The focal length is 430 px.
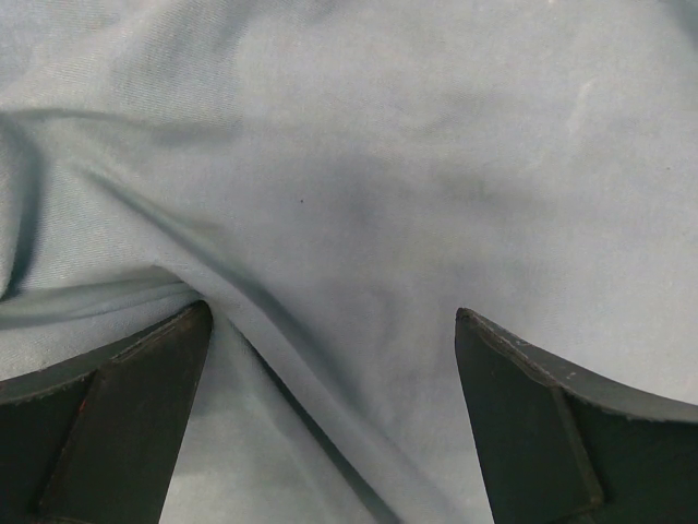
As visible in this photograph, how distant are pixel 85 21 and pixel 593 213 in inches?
8.15

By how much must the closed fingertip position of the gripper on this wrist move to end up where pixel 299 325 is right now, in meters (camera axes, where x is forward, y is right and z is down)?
(0.012, -0.012, 0.005)

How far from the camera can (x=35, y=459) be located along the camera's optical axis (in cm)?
6.8

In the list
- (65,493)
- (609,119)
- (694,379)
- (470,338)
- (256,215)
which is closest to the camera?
(65,493)

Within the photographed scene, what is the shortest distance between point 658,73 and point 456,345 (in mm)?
156

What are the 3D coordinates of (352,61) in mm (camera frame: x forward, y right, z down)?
(155, 2, -74)

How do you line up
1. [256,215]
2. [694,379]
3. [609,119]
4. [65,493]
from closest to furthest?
1. [65,493]
2. [256,215]
3. [609,119]
4. [694,379]

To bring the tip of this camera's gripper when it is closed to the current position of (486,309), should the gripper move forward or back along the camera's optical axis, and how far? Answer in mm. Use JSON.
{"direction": "forward", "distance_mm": 31}

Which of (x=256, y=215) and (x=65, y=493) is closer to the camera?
(x=65, y=493)

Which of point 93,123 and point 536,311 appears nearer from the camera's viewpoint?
point 93,123

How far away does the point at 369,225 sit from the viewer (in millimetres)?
163

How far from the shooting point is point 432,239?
17.0cm

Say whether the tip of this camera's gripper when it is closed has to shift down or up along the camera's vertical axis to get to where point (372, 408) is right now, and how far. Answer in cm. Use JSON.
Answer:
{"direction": "down", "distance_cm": 4.0}

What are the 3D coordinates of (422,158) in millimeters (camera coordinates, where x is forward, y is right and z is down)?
(166, 29, -41)

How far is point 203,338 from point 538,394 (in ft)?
0.34

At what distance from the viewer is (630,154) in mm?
189

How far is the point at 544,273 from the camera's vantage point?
0.608ft

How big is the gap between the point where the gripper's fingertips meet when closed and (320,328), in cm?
1.6

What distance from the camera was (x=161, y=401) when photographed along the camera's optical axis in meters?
0.11

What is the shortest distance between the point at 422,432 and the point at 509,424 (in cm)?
8.9

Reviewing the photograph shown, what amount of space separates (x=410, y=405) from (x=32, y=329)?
0.457 feet

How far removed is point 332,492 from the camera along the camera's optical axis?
0.561ft

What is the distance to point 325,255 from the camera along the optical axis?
6.29 inches

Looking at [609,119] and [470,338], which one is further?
[609,119]

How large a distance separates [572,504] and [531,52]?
165mm

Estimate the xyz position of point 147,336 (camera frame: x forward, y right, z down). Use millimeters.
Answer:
(109, -51, 18)

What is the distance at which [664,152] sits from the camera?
0.19m
